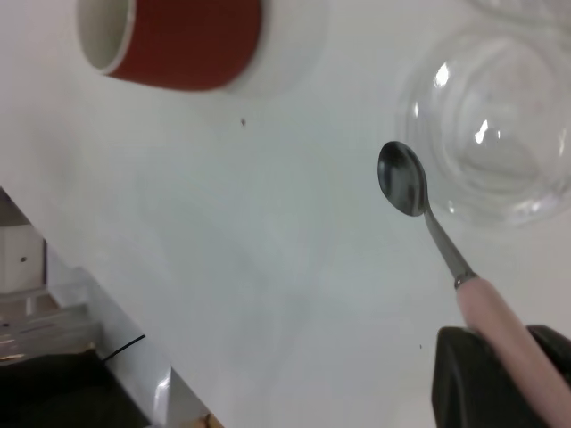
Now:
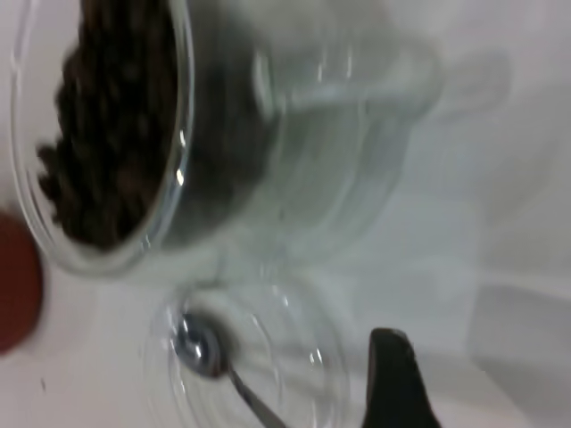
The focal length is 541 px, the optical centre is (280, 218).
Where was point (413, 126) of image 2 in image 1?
out of view
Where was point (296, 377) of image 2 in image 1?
[552, 131]
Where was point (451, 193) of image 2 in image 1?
out of view
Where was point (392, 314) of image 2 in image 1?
out of view
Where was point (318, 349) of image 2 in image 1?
out of view
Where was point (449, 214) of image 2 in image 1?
out of view
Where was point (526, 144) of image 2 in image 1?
out of view
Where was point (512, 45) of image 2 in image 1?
out of view
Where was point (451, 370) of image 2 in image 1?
out of view
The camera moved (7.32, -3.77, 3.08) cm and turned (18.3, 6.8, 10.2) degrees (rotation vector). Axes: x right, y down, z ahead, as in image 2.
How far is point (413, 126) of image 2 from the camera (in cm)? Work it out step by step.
Same point in image 1: out of view, so can't triangulate
Depth ≈ 16.6 cm
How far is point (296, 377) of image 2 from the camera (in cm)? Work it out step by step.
Same point in image 1: (552, 131)
Lens distortion: small
With the camera's turn undone = (552, 131) rotated by (-18.3, -6.8, -10.2) degrees = (470, 266)
Parallax in x = 470 − 296 = 174 px
Pixels from centre = 470 − 280 = 190 px
Depth = (focal length × move right − pixels from centre × move ahead) ÷ parallax = (541 × 7.32 − 190 × 3.08) ÷ 174 = (3960.12 − 585.2) ÷ 174 = 3374.92 ÷ 174 = 19.4 cm
